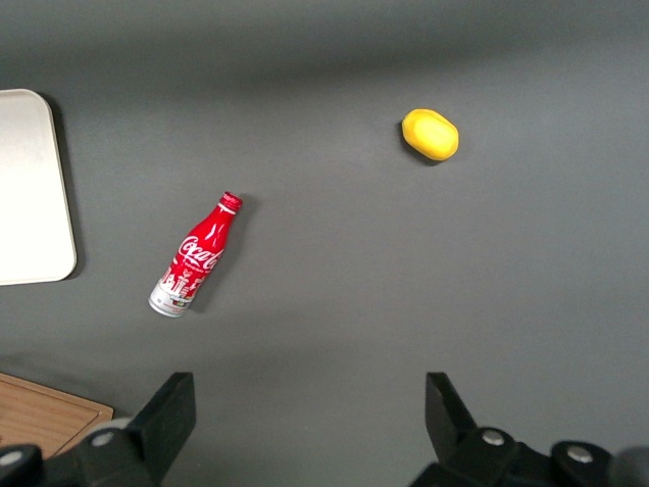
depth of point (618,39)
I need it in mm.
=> approx. 547 millimeters
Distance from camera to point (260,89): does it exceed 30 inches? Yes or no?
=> no
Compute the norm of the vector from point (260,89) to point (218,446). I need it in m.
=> approx. 0.553 meters
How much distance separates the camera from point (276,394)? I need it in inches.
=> approx. 24.2 inches
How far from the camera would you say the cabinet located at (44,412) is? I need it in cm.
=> approx. 56.7 centimeters
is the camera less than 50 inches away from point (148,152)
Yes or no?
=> yes
